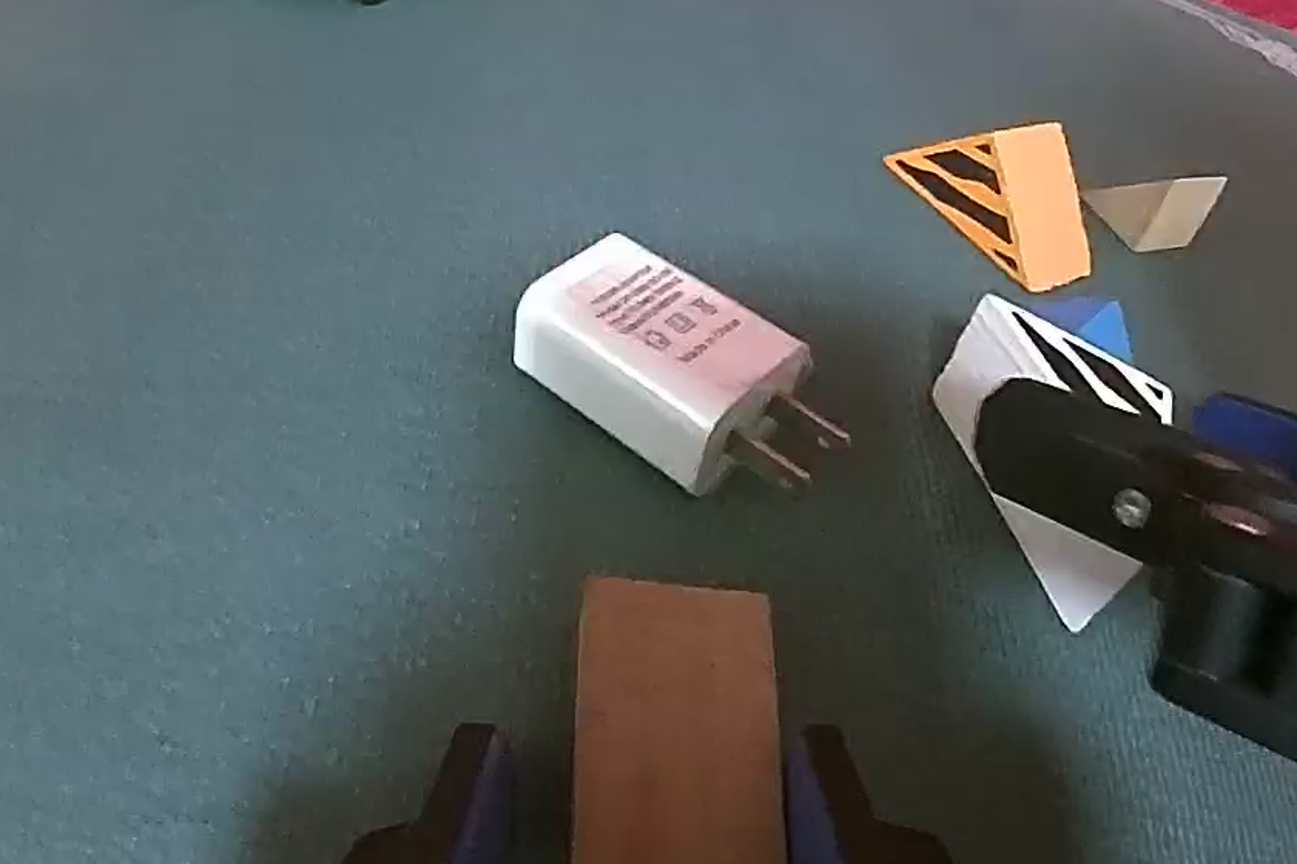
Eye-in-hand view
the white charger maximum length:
2.2 inches
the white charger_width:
1.2 inches
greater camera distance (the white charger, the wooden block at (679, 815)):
The white charger
